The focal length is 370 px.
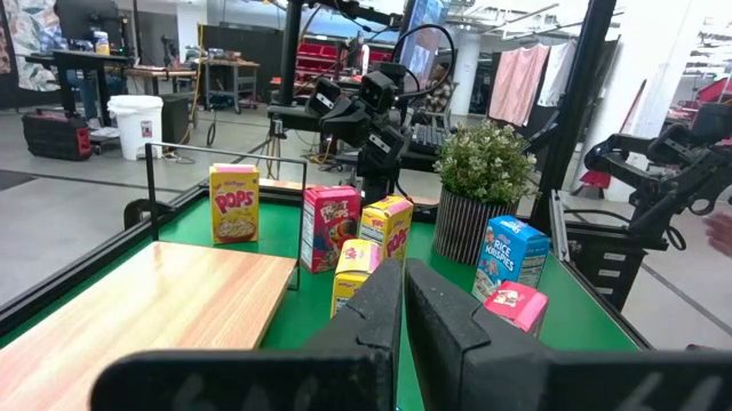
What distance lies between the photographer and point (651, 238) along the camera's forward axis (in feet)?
2.577

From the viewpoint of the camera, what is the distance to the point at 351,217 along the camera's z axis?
0.552 m

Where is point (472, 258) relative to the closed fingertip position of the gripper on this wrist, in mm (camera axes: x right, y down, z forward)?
(166, 65, 519)

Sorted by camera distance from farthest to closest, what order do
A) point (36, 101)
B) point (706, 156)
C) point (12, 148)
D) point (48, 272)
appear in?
point (36, 101) → point (12, 148) → point (48, 272) → point (706, 156)

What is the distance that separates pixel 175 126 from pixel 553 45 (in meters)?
4.661

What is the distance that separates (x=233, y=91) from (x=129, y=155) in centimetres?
190.6

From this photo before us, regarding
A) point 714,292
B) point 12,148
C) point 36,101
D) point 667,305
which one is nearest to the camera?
point 667,305

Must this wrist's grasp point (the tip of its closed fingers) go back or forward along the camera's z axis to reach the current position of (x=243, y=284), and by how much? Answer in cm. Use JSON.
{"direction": "forward", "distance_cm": 31.7}

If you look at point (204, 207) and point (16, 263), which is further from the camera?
point (16, 263)

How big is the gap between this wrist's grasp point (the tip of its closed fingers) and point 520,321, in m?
0.218

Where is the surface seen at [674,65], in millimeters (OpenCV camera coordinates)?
(2876, -1357, 3456)

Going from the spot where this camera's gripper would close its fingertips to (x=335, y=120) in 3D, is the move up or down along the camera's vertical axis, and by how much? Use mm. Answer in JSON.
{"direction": "up", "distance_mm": 155}

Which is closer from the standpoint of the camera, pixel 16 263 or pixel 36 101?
pixel 16 263

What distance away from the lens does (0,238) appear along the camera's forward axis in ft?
7.129

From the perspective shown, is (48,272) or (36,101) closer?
(48,272)

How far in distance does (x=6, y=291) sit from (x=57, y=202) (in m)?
1.199

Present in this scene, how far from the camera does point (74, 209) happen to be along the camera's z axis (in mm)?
2608

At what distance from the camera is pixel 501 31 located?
4655 mm

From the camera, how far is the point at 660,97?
356.0cm

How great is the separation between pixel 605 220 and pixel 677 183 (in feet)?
0.660

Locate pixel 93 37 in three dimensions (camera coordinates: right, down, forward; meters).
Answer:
(-2.681, -1.675, 3.558)

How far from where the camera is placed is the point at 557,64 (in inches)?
178.20

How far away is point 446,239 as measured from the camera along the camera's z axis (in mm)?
645

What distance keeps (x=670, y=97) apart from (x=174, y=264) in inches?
179.43

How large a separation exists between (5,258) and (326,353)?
277.7 centimetres

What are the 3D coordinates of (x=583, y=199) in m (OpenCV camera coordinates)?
(2.296, -0.108, 3.939)

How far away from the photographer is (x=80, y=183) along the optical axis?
10.000ft
